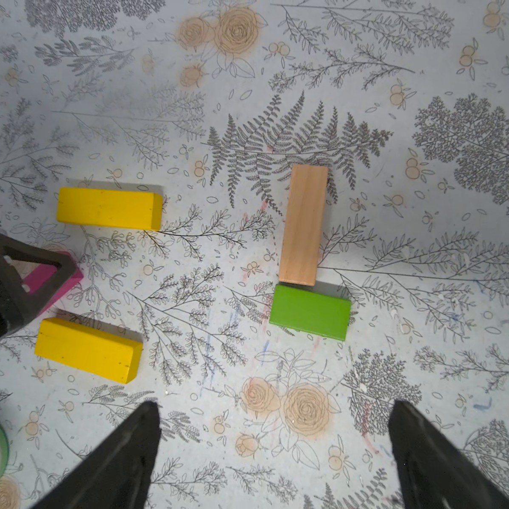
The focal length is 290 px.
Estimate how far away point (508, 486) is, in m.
0.21
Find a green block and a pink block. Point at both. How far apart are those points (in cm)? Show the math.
Green block: pixel (314, 313), depth ≈ 22.2 cm
Pink block: pixel (42, 269), depth ≈ 22.7 cm
Difference in the image plane ≈ 21.8 cm
Depth difference = 22.7 - 22.2 = 0.5 cm
Distance = sqrt(difference in the image plane^2 + depth difference^2) = sqrt(21.8^2 + 0.5^2) = 21.8 cm
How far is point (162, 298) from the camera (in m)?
0.25
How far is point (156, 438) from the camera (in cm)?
9.4
